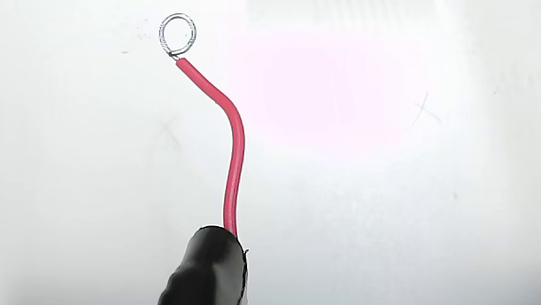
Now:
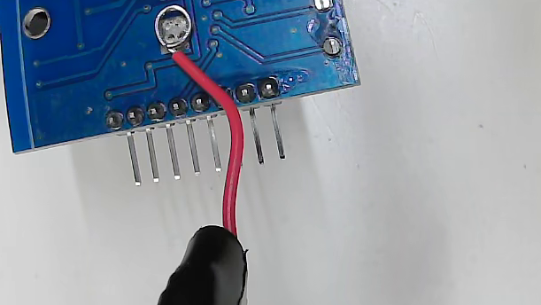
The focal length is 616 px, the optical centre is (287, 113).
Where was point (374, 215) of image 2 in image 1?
[469, 22]
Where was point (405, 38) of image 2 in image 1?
out of view
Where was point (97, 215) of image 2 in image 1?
out of view
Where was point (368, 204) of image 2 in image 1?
[465, 15]
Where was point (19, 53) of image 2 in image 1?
out of view
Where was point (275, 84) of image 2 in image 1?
out of view
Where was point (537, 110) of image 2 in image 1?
out of view
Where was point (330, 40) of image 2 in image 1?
out of view
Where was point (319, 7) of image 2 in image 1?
out of view
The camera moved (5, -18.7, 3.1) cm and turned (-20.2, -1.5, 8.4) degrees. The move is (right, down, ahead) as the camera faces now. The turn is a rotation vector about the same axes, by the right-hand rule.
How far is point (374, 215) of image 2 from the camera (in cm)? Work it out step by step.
Match in image 1: (469, 22)
Lens distortion: too large to triangulate
Depth by eye ≈ 21.4 cm
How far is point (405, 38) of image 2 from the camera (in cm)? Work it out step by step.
Match in image 1: out of view, so can't triangulate
Depth by eye ≈ 21.8 cm
